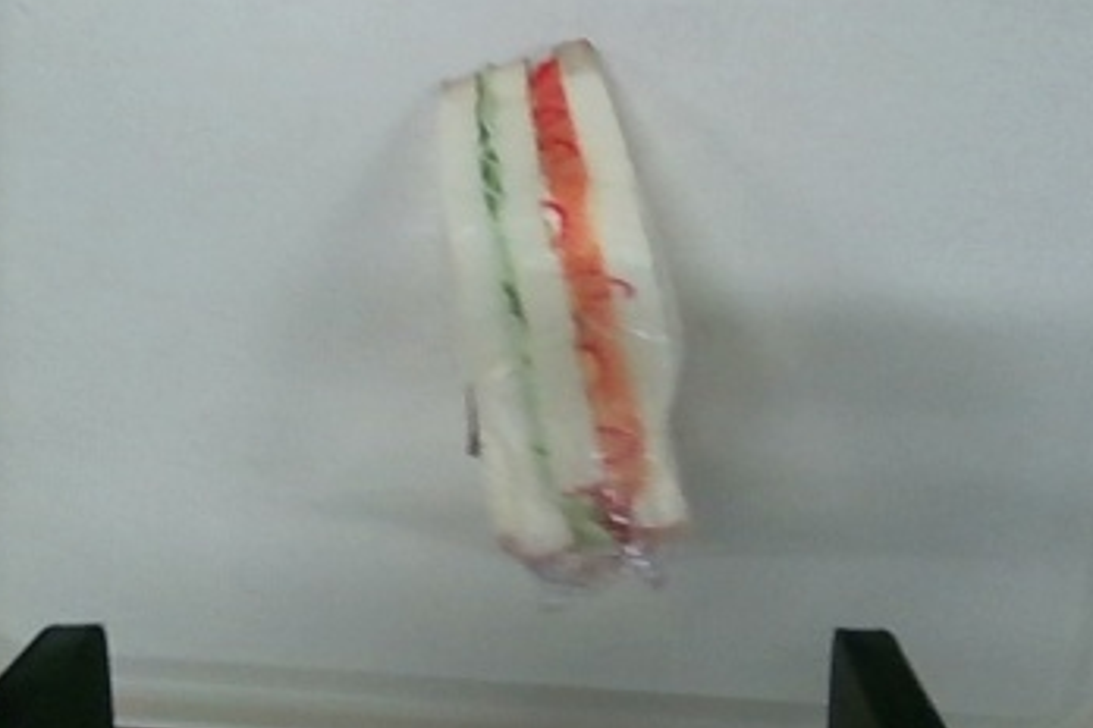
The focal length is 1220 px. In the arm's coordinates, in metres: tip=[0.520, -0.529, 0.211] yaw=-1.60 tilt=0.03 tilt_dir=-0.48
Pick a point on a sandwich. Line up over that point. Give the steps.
Sandwich: at (566, 321)
Going straight down, the gripper lands at: (511, 392)
Error right in the picture ≈ 0.014 m
Error up in the picture ≈ 0.015 m
Picture right, in the arm's axes = (cos(yaw), sin(yaw)) = (cos(-1.60), sin(-1.60)) = (-0.029, -1.000)
Picture up, in the arm's axes = (-sin(yaw), cos(yaw)) = (1.000, -0.029)
Move = error right × picture right + error up × picture up = 0.014 × (-0.029, -1.000) + 0.015 × (1.000, -0.029) = (0.015, -0.014) m
Goal = tip + move = (0.520, -0.529) + (0.015, -0.014) = (0.535, -0.543) m
Distance to move = √(0.015² + (-0.014)²) = 0.021 m
Lined up to begin with (within 0.02 m)? 0.021 ≥ 0.02, so no
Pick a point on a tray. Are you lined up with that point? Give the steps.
Tray: at (124, 117)
Going straight down, the gripper lands at: (511, 392)
Error right in the picture ≈ -0.115 m
Error up in the picture ≈ 0.066 m
Picture right, in the arm's axes = (cos(yaw), sin(yaw)) = (cos(-1.60), sin(-1.60)) = (-0.029, -1.000)
Picture up, in the arm's axes = (-sin(yaw), cos(yaw)) = (1.000, -0.029)
Move = error right × picture right + error up × picture up = -0.115 × (-0.029, -1.000) + 0.066 × (1.000, -0.029) = (0.069, 0.113) m
Goal = tip + move = (0.520, -0.529) + (0.069, 0.113) = (0.589, -0.416) m
Distance to move = √(0.069² + 0.113²) = 0.132 m
Lined up (within 0.02 m)? 0.132 ≥ 0.02, so no
